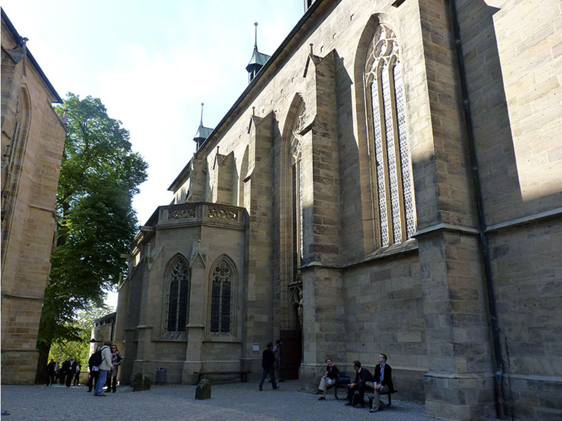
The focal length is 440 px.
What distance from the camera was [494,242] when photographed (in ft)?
30.8

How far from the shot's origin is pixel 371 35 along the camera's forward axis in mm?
14461

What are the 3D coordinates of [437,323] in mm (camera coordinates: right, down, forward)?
(3123, 2256, 8852)

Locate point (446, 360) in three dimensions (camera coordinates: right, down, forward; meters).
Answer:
(3.18, 2.89, 8.54)

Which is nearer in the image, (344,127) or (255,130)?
(344,127)

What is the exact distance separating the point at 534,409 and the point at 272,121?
15398 millimetres

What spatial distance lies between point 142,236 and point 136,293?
2.73 m

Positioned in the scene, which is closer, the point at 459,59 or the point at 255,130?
the point at 459,59

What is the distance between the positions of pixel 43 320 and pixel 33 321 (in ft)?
7.40

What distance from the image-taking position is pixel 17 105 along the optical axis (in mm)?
18328

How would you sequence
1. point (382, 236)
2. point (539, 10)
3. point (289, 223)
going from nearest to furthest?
point (539, 10) → point (382, 236) → point (289, 223)

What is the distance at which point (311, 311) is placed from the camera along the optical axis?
1270 centimetres

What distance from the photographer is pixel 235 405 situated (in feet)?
33.8

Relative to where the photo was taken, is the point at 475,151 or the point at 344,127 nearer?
the point at 475,151

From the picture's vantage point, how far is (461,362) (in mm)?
8438

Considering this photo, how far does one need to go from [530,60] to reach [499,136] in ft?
5.48

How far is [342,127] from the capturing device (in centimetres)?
1480

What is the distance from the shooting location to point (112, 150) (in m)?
25.6

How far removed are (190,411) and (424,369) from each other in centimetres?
528

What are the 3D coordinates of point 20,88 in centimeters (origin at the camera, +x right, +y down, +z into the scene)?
(-1079, -505, 1842)

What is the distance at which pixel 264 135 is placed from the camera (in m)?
20.1

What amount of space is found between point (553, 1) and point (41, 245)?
764 inches

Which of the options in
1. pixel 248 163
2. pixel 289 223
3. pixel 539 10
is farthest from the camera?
pixel 248 163
